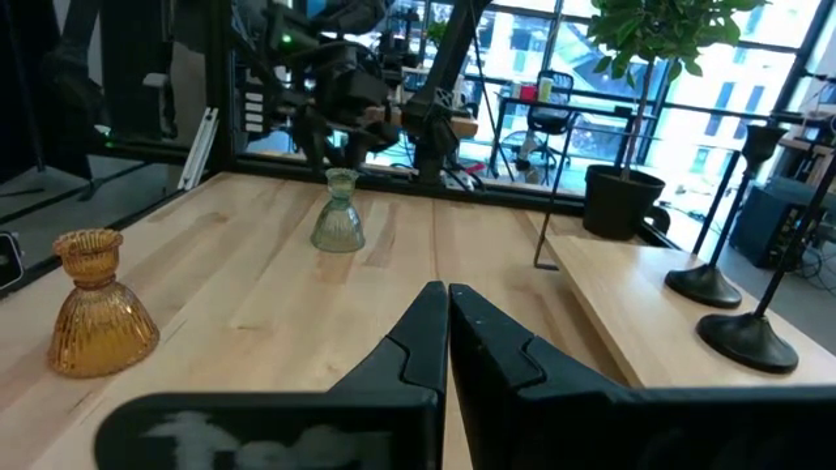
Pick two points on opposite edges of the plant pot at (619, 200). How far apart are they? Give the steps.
Real size ≈ 9.8 cm
Edges: (586, 198), (649, 209)
Size in the image = √((649 − 586)² + (209 − 198)²) = 64 px
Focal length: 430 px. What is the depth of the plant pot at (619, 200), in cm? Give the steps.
Distance = focal length × real size / size in the image = 430 × 9.8 / 64 = 65.8 cm
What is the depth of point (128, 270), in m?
0.424
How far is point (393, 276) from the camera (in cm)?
48.8
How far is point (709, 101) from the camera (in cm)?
400.2
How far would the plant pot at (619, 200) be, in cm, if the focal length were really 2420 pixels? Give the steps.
Distance = focal length × real size / size in the image = 2420 × 9.8 / 64 = 370.6 cm
